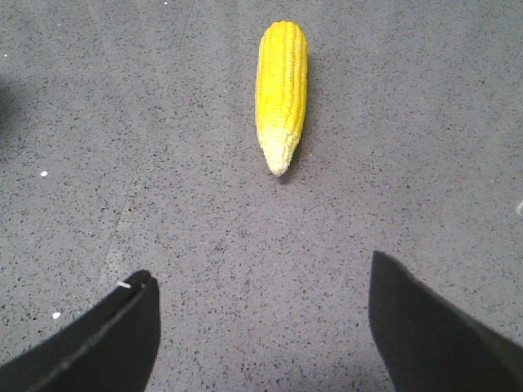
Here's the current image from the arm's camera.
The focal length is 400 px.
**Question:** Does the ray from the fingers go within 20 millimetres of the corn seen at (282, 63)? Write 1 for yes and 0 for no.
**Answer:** 0

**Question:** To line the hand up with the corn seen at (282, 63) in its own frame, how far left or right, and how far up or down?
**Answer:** right: 16 millimetres, up: 47 millimetres

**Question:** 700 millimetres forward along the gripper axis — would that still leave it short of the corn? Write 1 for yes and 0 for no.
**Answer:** 0

